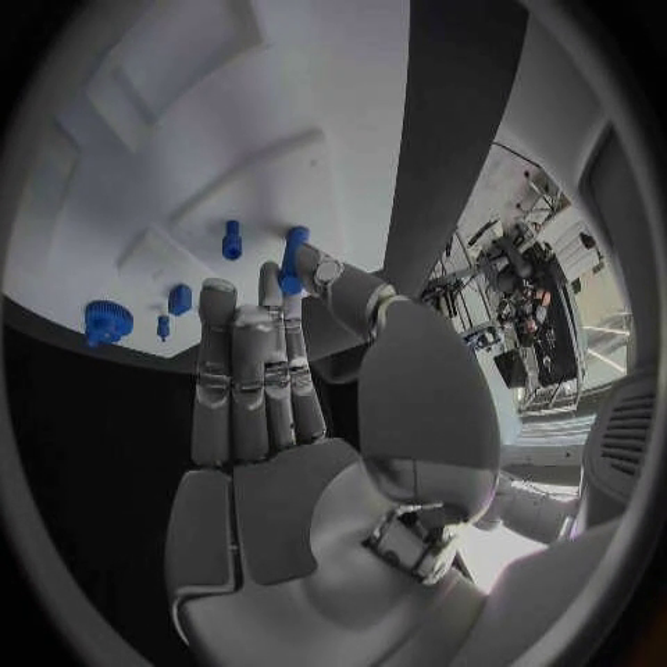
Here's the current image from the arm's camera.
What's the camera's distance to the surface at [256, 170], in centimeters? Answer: About 8.6 centimeters.
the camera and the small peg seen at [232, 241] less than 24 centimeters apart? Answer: Yep.
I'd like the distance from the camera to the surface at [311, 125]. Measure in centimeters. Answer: About 7.6 centimeters.
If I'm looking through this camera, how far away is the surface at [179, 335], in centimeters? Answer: About 22.4 centimeters.
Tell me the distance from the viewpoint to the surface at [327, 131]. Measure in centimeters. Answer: About 8.0 centimeters.
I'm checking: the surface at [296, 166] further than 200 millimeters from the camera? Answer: Nope.
